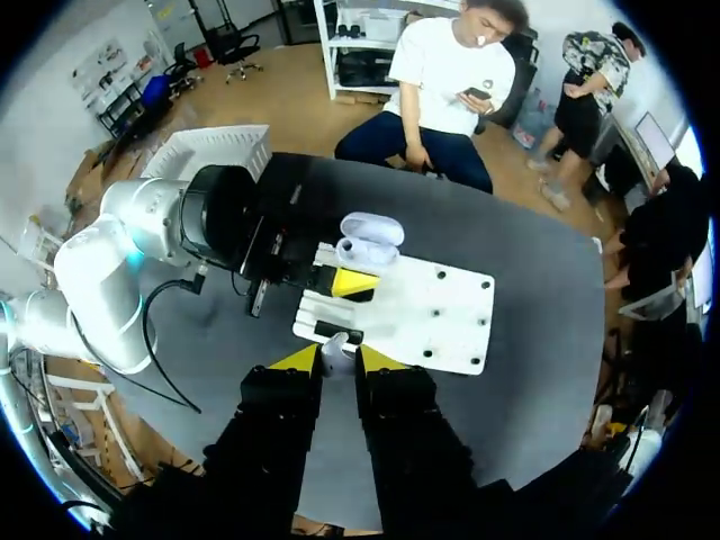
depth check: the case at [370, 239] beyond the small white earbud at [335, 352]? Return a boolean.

True

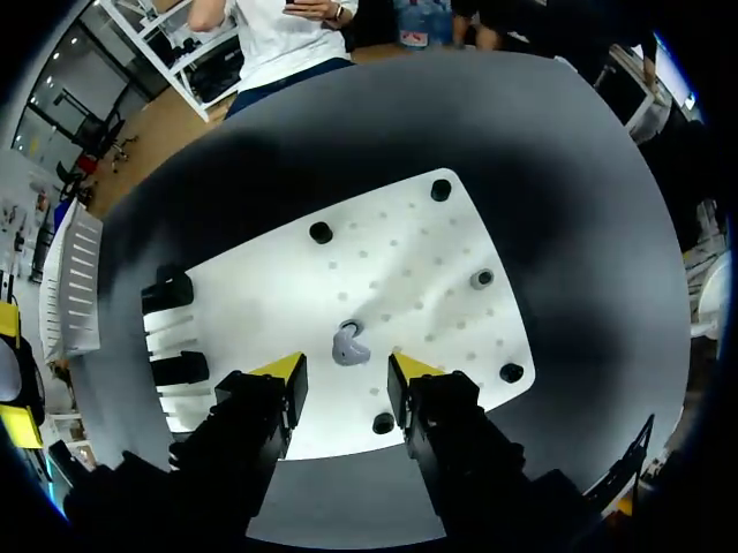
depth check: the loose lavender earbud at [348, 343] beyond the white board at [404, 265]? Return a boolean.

False

